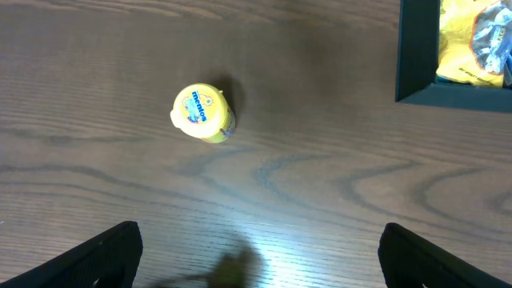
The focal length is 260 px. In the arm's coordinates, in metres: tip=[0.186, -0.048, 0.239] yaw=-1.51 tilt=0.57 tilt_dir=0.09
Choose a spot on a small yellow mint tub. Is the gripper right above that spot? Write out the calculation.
Small yellow mint tub: pixel (202, 113)
Going straight down, the gripper lands at: (261, 191)
Error right in the image ≈ -0.059 m
Error up in the image ≈ 0.083 m
Image right, in the arm's axes = (cos(yaw), sin(yaw)) = (cos(-1.51), sin(-1.51)) = (0.061, -0.998)
Image up, in the arm's axes = (-sin(yaw), cos(yaw)) = (0.998, 0.061)
Move = error right × image right + error up × image up = -0.059 × (0.061, -0.998) + 0.083 × (0.998, 0.061) = (0.079, 0.064) m
Target = tip + move = (0.186, -0.048) + (0.079, 0.064) = (0.265, 0.016) m
Distance to move = √(0.079² + 0.064²) = 0.102 m
Lined up (within 0.02 m)? 0.102 ≥ 0.02, so no
